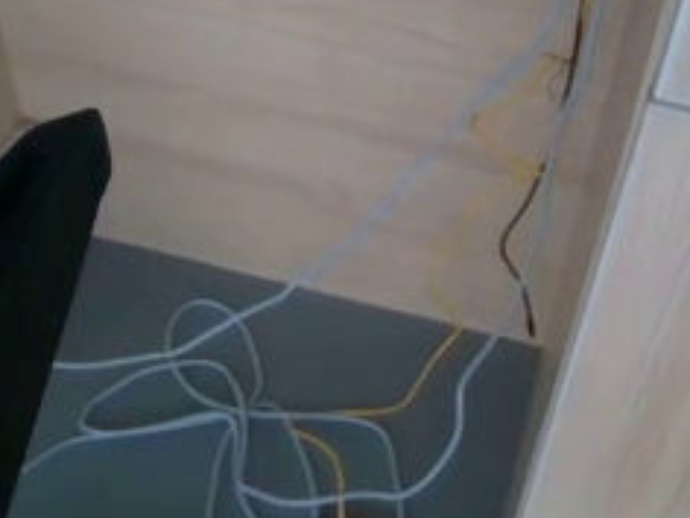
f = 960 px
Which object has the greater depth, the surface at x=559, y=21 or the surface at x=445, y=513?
surface at x=445, y=513
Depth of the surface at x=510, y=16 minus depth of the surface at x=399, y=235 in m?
-0.28
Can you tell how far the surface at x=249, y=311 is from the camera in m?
1.32
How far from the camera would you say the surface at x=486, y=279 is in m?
1.24
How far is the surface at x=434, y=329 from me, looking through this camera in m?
1.30
